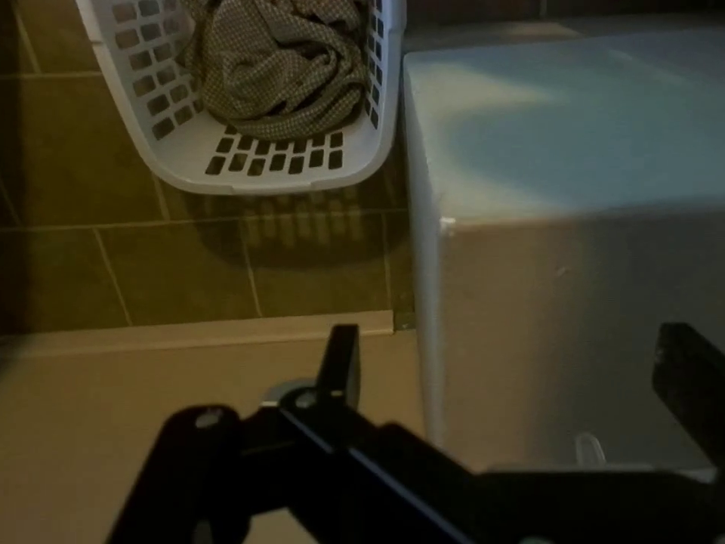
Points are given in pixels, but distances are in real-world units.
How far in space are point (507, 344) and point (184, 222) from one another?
0.98m

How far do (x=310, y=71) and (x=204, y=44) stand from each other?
0.615 feet

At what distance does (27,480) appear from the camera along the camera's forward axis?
3.245 ft

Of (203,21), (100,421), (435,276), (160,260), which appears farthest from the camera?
(160,260)

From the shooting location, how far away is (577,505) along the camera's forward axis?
84mm

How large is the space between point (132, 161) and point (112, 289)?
31.4 cm

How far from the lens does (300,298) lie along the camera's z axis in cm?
129.3

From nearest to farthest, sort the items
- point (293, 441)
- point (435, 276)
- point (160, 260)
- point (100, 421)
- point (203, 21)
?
point (293, 441), point (435, 276), point (203, 21), point (100, 421), point (160, 260)

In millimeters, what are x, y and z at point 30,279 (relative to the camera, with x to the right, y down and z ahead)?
(-718, 16, 1268)

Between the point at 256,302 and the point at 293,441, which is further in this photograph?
the point at 256,302

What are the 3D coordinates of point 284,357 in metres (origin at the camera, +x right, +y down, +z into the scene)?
(-0.170, 0.189, 1.237)

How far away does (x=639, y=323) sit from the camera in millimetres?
328

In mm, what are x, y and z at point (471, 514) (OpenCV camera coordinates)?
(15, 33, 74)

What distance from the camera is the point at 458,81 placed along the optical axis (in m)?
0.61

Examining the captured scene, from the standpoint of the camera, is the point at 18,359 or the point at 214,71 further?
the point at 18,359

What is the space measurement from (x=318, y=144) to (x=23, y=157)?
59.7cm

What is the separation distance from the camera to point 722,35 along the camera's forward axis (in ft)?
2.43

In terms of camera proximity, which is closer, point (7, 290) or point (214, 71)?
point (214, 71)

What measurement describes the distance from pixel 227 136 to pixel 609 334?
2.735 ft

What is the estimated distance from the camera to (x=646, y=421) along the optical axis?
1.212 ft

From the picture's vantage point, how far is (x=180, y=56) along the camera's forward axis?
97.8 cm

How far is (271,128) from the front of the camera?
38.89 inches

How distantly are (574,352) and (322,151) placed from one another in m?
0.70
